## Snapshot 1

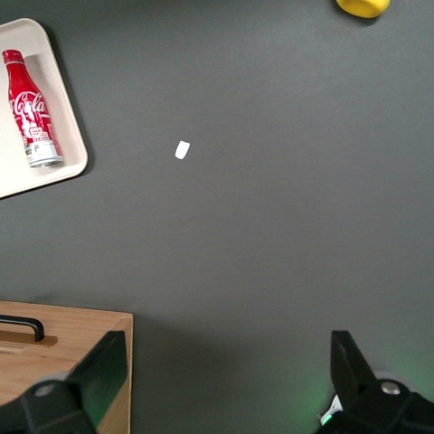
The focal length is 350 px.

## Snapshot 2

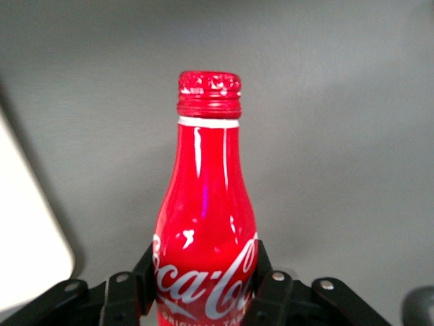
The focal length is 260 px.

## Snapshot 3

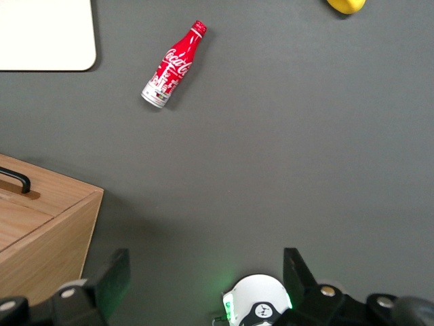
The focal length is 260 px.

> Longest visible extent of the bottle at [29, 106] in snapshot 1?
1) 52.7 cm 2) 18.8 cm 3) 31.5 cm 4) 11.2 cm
2
